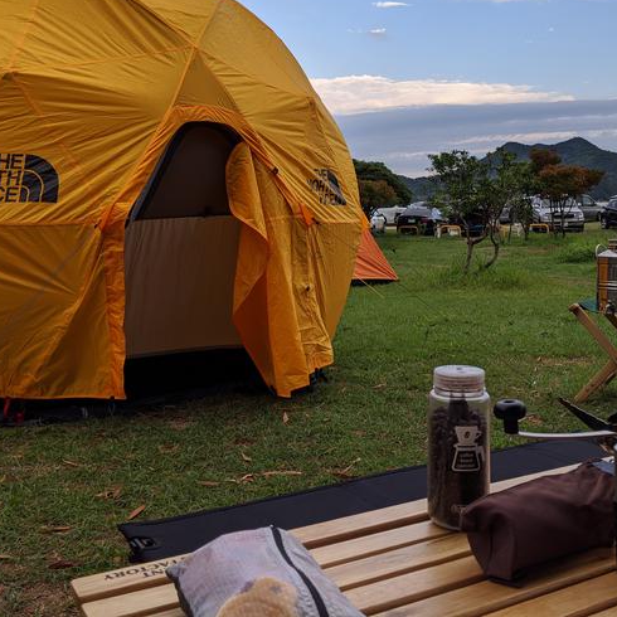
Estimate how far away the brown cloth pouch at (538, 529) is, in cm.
197.7
